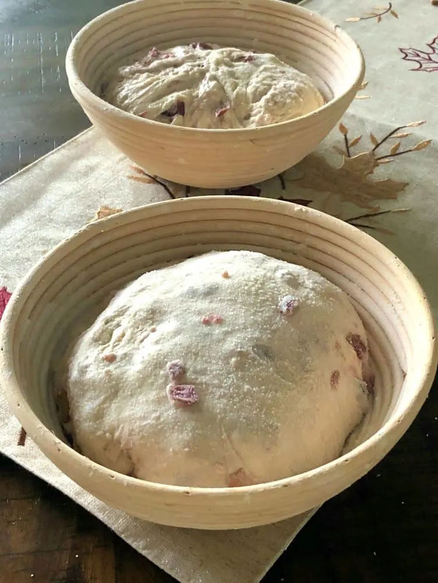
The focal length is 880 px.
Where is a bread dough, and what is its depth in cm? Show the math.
Location: (219, 374)
Edges: (69, 397), (366, 348)
Size in pixels = sqrt((366 - 69)^2 + (397 - 348)^2) = 301 px
Actual size: about 16.5 cm
Depth = focal length * actual size / size in pixels = 880 * 16.5 / 301 = 48.2 cm
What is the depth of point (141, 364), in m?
0.485
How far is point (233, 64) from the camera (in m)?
0.707
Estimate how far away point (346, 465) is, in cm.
42.7
